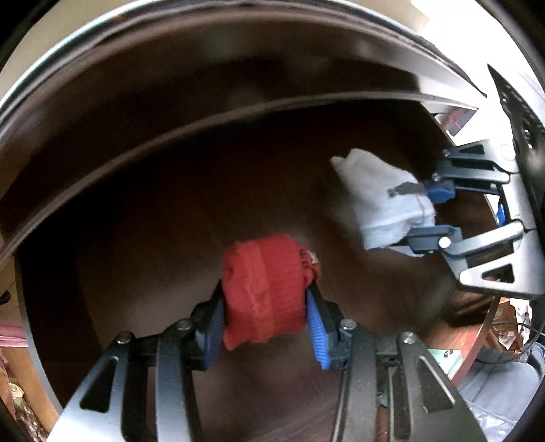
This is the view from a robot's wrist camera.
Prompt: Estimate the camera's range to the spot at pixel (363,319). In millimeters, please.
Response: 159mm

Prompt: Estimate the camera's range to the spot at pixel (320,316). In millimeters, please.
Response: 79mm

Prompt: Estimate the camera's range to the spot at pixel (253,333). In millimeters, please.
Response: 92mm

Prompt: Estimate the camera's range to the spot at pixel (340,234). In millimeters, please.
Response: 182mm

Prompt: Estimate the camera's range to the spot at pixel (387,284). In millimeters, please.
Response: 171mm

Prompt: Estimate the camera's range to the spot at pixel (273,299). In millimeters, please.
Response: 92mm

